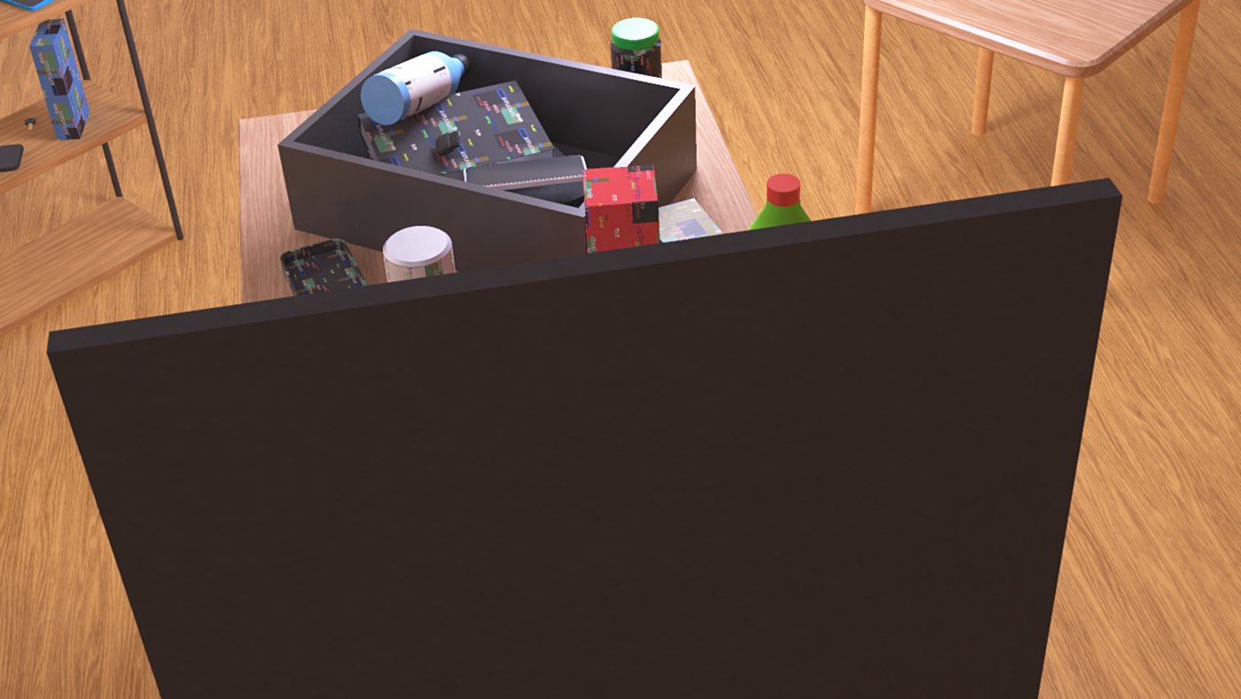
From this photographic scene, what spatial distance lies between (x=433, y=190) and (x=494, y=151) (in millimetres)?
139

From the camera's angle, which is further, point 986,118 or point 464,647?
point 986,118

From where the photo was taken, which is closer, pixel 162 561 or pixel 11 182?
pixel 162 561

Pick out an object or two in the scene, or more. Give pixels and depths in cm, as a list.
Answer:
- tray (321, 268): 197.4 cm
- plug (447, 143): 199.2 cm

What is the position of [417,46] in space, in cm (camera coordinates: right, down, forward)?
(-26.1, -38.9, 217.2)

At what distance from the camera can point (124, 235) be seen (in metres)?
3.127

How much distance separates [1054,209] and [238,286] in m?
2.211

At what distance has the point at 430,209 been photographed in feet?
6.305

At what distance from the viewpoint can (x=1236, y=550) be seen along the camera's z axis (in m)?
2.407

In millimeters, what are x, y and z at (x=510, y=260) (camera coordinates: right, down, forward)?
(-125, -101, 1914)

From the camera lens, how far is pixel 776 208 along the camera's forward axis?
1516mm

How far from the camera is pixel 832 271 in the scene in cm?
101.3

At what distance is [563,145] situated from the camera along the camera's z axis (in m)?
2.161

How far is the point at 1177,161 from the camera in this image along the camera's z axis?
10.462 feet

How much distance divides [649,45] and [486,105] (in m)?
0.214

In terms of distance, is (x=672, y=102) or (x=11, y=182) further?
(x=11, y=182)

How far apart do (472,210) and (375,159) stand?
0.196 meters

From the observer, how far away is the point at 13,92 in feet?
11.802
